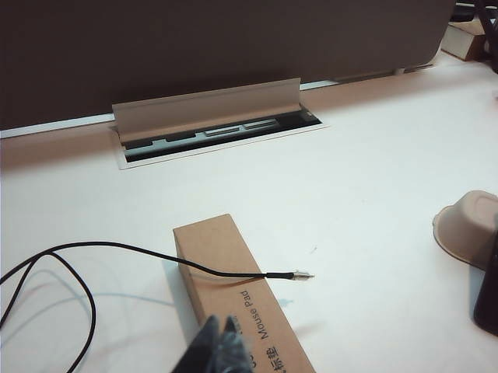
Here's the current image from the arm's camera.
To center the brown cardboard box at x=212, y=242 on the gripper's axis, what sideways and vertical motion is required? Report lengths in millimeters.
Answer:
Left by 39mm and down by 150mm
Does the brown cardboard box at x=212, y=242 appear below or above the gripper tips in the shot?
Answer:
Above
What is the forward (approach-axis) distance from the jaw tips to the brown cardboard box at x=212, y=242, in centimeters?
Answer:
23.0cm
